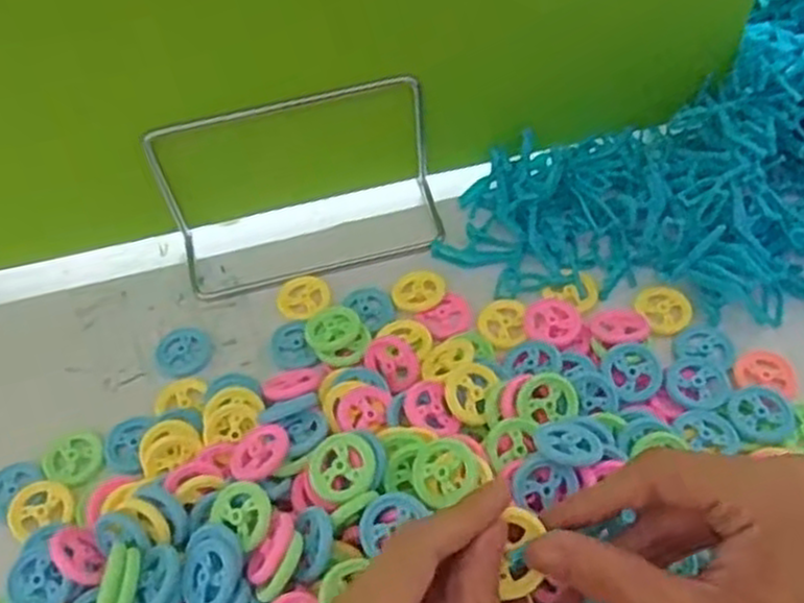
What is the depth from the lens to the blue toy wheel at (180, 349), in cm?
42.7
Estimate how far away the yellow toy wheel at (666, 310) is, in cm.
42.0
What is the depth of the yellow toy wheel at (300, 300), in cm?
44.5
